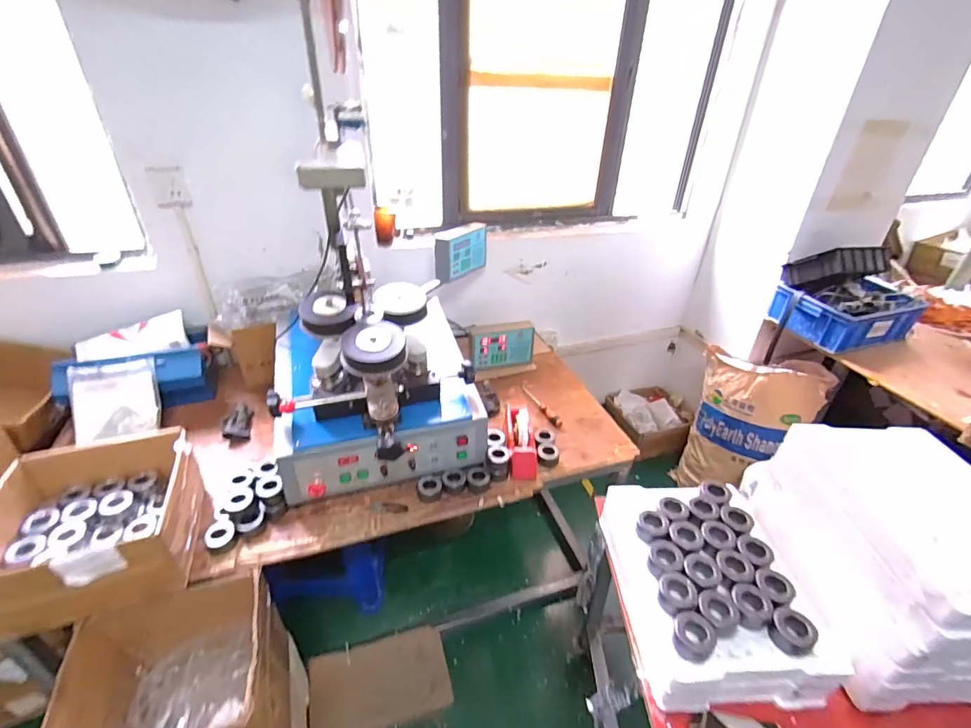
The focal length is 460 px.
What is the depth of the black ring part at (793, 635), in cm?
73.5
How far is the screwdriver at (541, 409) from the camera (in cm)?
144.3
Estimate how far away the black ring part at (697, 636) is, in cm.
72.5
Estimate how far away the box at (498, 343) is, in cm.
160.4
